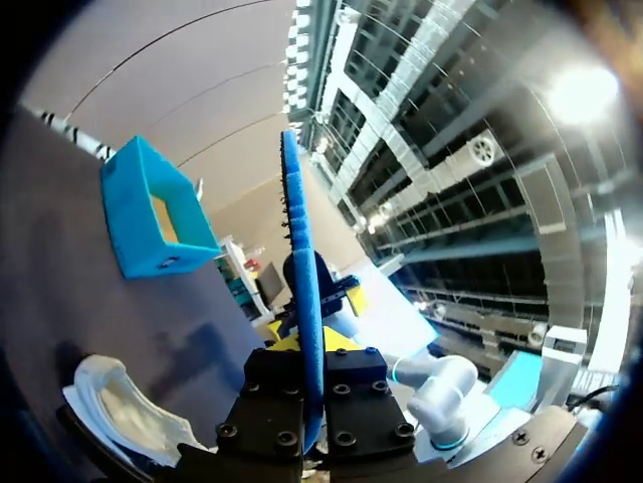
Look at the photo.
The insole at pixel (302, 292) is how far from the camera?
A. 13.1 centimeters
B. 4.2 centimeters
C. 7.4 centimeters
C.

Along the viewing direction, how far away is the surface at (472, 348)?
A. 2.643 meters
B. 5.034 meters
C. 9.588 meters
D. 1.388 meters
B.

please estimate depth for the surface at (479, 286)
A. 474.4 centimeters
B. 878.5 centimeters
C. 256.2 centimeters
A.

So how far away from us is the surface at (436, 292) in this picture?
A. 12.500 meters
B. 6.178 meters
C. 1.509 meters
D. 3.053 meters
B.

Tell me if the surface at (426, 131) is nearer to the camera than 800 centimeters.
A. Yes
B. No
A.

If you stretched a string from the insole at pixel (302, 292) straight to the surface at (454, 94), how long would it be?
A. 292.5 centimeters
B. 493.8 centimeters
B.

